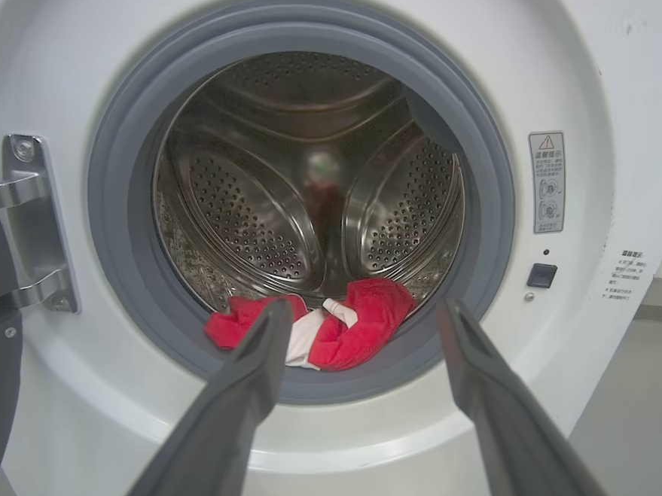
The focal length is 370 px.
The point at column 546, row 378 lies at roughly 12.8 inches from the camera.
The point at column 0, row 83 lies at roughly 9.8 inches from the camera.
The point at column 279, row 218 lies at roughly 26.3 inches from the camera.
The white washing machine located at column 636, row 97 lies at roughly 9.2 inches from the camera.
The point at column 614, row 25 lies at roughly 8.6 inches from the camera.
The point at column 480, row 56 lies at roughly 9.6 inches from the camera.
